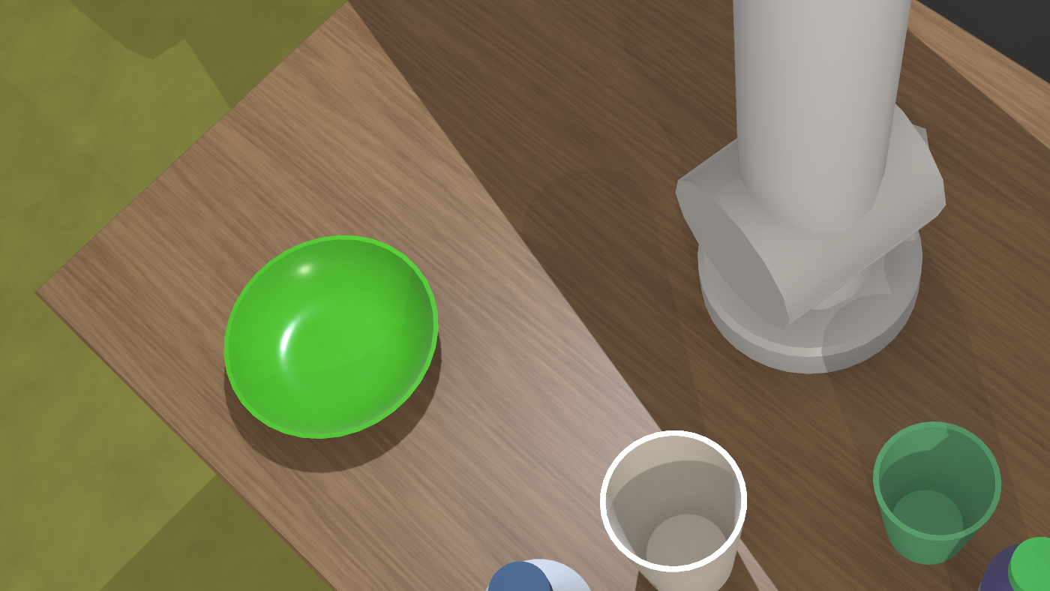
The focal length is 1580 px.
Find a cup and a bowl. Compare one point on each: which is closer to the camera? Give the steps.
Cup: at (676, 510), depth ~ 92.9 cm
Bowl: at (331, 337), depth ~ 102.2 cm
Depths: 92.9 < 102.2
Closer to the camera: cup
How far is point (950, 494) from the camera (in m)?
0.908
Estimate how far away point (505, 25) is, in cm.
110.7
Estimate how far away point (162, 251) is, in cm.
107.5
